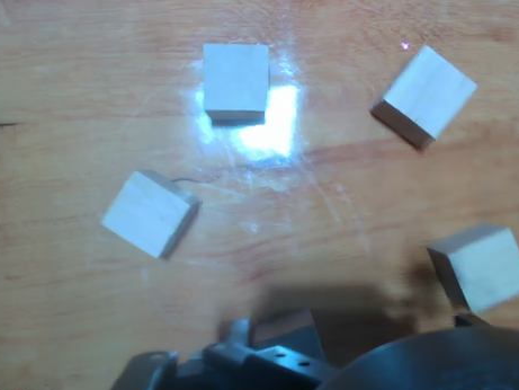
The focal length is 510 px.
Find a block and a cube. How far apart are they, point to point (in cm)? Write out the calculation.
Block: at (479, 264), depth ≈ 38.0 cm
Cube: at (429, 94), depth ≈ 37.7 cm
Difference across the image ≈ 13.1 cm
Depth difference = 38.0 - 37.7 = 0.3 cm
Total distance = sqrt(difference across the image^2 + depth difference^2) = sqrt(13.1^2 + 0.3^2) = 13.1 cm
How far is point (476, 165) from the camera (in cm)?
42.6
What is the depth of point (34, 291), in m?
0.429
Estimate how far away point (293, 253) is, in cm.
42.9
